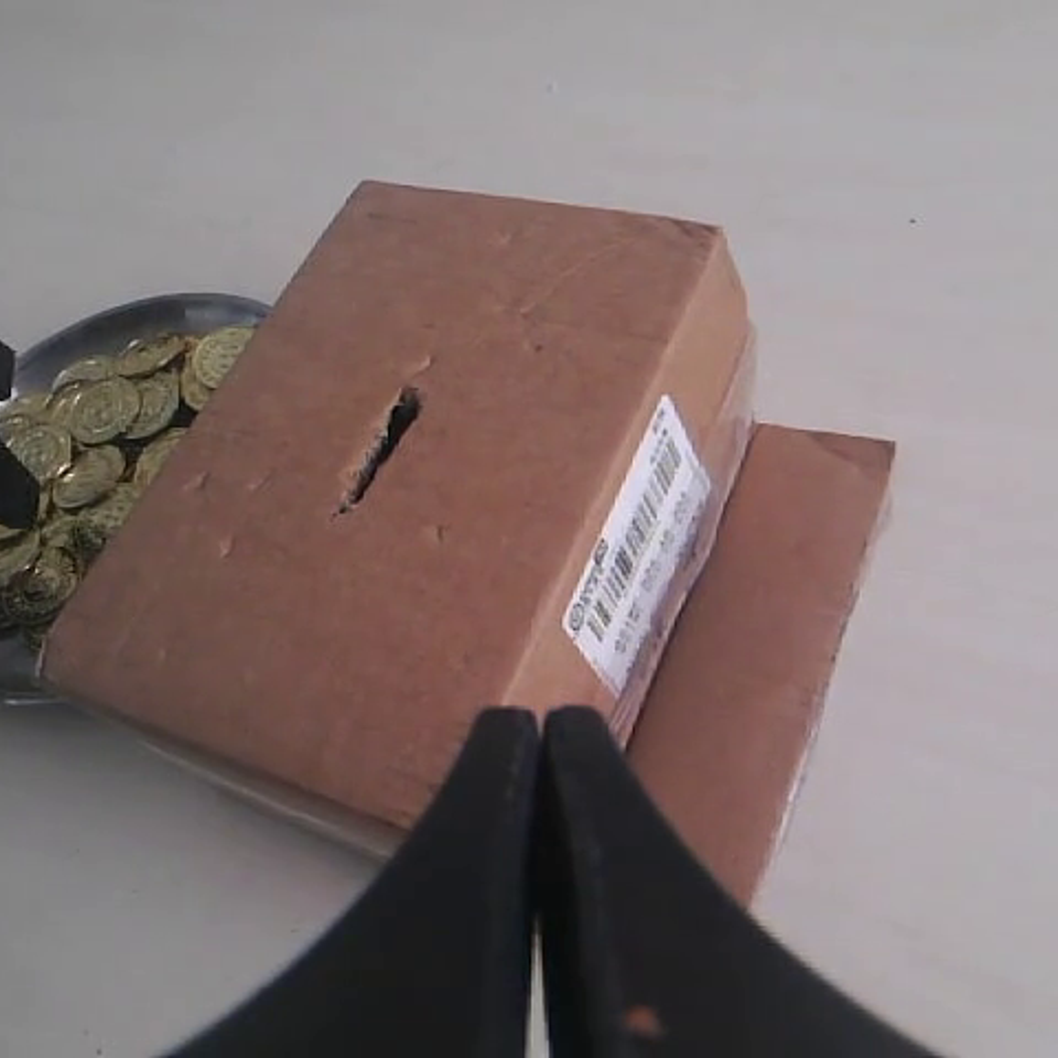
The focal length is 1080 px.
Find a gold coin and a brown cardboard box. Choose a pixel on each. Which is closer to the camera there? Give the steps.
Gold coin: at (104, 408), depth ≈ 48.4 cm
Brown cardboard box: at (305, 611), depth ≈ 28.1 cm
Comparison: 28.1 < 48.4
Closer to the camera: brown cardboard box
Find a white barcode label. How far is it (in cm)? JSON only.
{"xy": [657, 508], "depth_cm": 30.8}
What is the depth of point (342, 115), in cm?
58.3
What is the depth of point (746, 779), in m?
0.334
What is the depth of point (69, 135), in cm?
63.7
